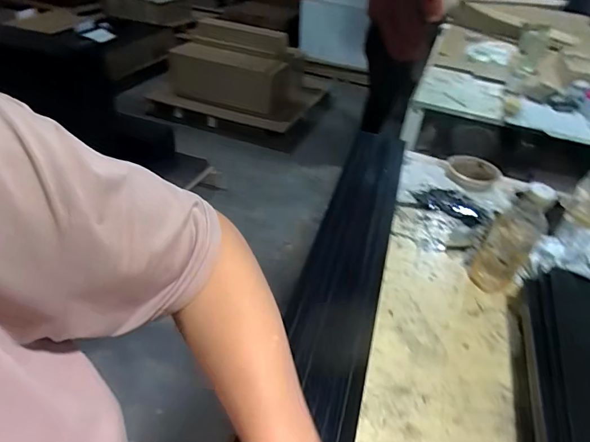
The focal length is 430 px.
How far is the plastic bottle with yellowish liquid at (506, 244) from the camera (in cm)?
73.2
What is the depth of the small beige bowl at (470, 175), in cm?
110.5
